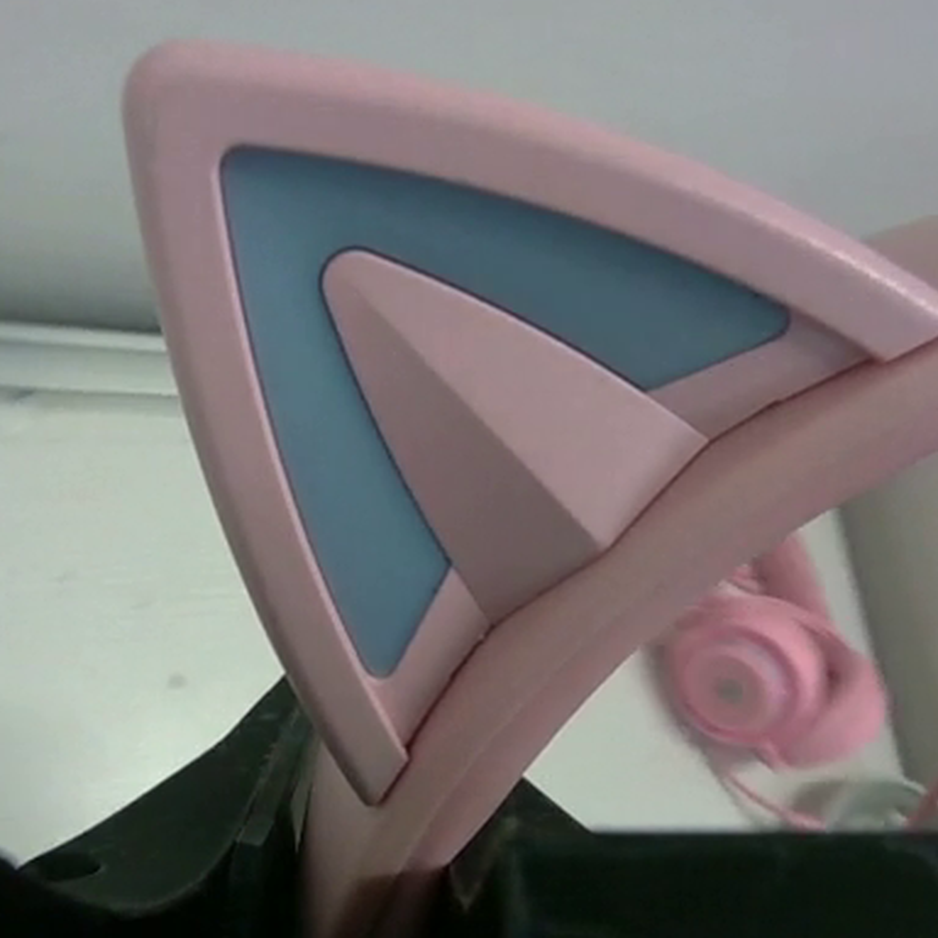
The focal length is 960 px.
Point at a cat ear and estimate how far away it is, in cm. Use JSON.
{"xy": [462, 321], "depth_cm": 5.9}
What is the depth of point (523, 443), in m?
0.06
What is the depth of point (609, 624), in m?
0.07
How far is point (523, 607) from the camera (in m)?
0.07
